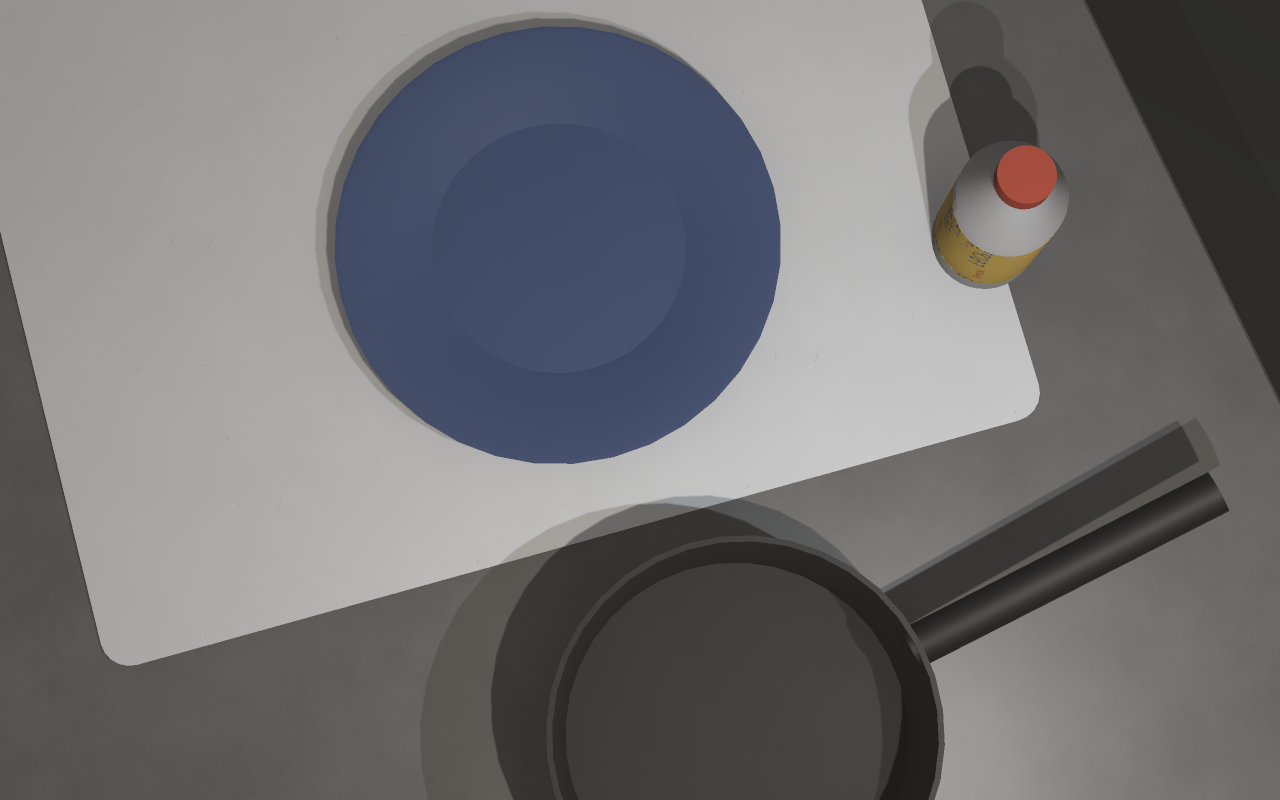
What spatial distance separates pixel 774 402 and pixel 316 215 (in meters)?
0.28

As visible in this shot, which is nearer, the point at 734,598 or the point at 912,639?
the point at 912,639

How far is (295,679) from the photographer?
4.224ft

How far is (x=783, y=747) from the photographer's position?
1.28 metres

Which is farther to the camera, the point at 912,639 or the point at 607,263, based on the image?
the point at 607,263

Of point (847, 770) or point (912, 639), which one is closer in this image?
point (912, 639)

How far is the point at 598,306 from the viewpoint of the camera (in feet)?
4.30

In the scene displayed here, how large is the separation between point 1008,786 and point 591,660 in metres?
0.24

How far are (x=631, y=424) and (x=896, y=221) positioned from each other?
0.19 meters

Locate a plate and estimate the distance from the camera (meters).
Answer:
(557, 245), 1.315 meters

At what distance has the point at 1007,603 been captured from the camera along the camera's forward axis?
3.836ft

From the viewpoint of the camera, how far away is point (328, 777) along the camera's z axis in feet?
4.20

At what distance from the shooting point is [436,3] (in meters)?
1.34

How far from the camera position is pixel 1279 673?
128.7 cm

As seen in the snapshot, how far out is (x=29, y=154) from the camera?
1.33 metres

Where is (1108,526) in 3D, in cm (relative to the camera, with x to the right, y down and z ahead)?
(23.5, 6.3, 116.8)

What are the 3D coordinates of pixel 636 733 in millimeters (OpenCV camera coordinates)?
(-2, 183, 1279)

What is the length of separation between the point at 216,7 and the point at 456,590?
1.191ft
